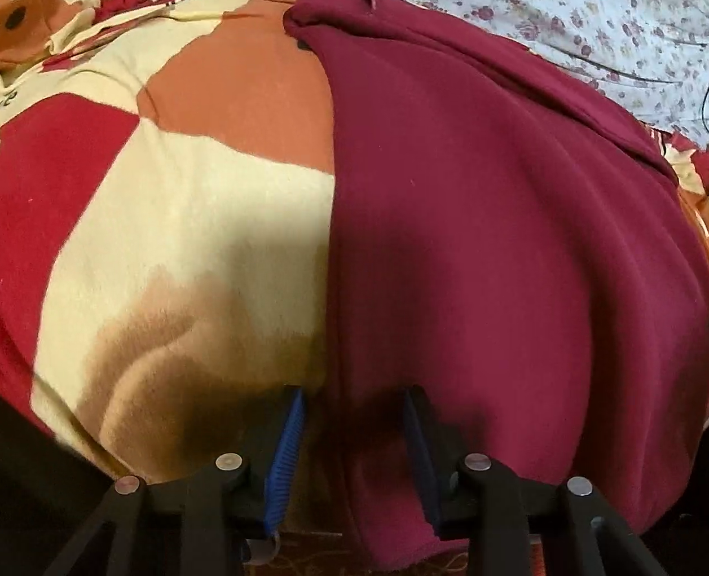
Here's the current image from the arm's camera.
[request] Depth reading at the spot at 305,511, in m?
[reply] 0.114
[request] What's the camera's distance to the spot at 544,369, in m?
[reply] 0.131
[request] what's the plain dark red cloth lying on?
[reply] A multicolored blanket
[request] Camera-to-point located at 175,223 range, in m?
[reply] 0.125
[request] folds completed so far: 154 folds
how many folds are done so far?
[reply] 154 folds have been completed so far.
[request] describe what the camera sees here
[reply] Two dark grippers are in front of a maroon cloth and a cream, red and orange blanket, with a floral sheet behind.
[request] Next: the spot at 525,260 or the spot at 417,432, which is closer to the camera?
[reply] spot at 417,432
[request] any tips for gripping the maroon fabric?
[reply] Pinch an edge or fold gently
